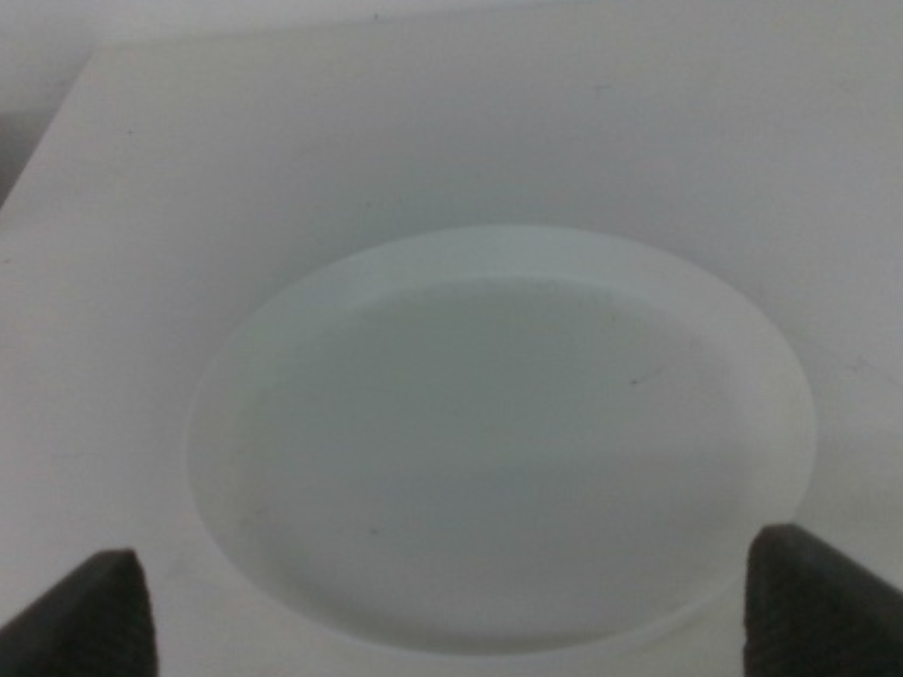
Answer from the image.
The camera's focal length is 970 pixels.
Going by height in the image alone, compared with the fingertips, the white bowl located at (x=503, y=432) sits higher.
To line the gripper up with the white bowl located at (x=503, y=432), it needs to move 2.1 cm to the right.
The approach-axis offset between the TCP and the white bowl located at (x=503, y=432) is 17.8 cm.
